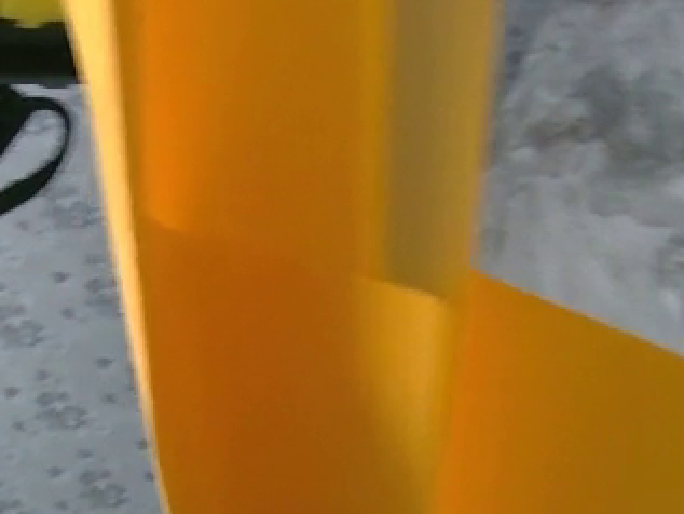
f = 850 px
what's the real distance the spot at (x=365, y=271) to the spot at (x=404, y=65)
1.6 cm

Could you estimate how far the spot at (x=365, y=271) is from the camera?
6.6 cm

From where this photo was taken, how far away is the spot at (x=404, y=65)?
6.5 cm

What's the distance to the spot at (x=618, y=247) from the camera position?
47.0 cm

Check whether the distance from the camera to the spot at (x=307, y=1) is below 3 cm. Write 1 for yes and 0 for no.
0

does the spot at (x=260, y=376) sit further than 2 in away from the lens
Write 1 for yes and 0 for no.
1

